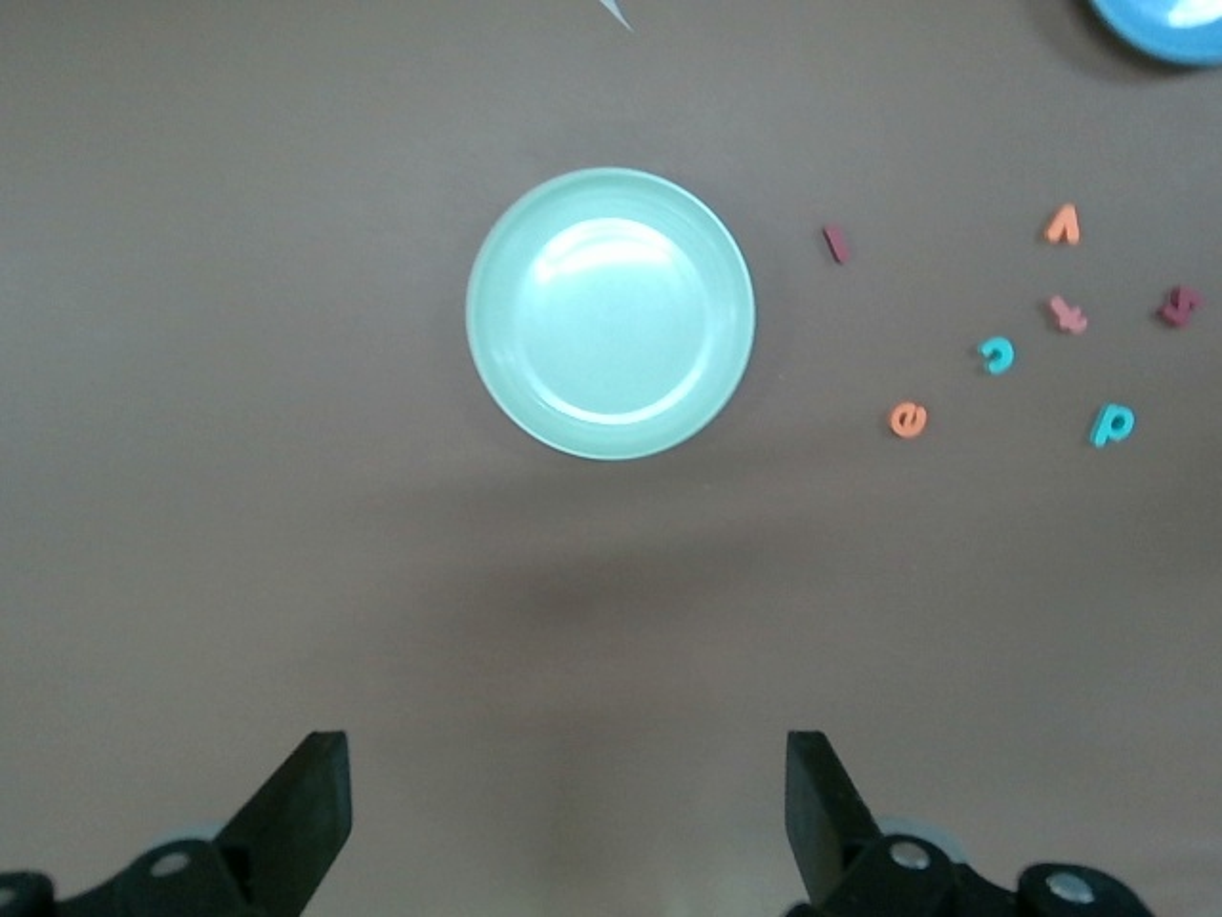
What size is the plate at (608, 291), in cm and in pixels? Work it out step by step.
Actual size ≈ 19.8 cm
Edges: (610, 169), (610, 459)
Size in pixels = 459 - 169 = 290 px
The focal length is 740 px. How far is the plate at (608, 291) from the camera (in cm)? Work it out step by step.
Depth = focal length · actual size / size in pixels = 740 · 19.8 / 290 = 50.5 cm
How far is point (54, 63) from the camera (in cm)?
49.3
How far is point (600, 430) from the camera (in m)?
0.538
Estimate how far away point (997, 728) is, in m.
0.605
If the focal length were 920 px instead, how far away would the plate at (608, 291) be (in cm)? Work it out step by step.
Depth = focal length · actual size / size in pixels = 920 · 19.8 / 290 = 62.8 cm
